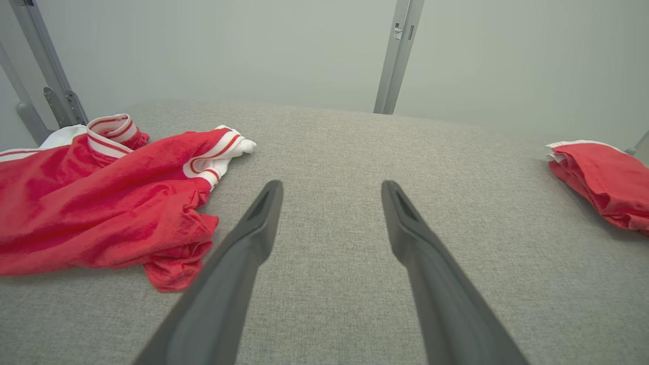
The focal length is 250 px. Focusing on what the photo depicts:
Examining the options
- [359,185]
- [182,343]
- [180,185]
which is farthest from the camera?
[359,185]

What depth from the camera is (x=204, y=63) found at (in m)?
0.657

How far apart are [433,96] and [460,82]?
7.7 cm

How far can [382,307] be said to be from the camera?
17.9 centimetres

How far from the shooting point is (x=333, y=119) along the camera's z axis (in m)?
0.410

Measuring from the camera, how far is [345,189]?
267 millimetres

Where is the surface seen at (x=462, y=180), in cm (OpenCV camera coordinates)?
(16.8, 0.7, 29.9)

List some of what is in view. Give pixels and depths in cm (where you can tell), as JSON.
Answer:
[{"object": "shirt", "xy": [101, 213], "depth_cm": 18.1}, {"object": "folded garment", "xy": [604, 182]}]

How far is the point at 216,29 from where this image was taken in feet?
1.987

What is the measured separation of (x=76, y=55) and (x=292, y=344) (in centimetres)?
91.3

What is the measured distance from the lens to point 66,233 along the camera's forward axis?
0.166 meters

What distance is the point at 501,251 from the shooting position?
0.224 m

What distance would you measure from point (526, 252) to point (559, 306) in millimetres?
49

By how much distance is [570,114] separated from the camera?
0.758 metres

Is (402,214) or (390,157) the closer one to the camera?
(402,214)

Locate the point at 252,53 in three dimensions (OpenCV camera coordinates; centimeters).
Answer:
(-18.6, -31.8, 64.3)

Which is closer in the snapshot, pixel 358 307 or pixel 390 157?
pixel 358 307

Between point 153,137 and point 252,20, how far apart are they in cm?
43.1
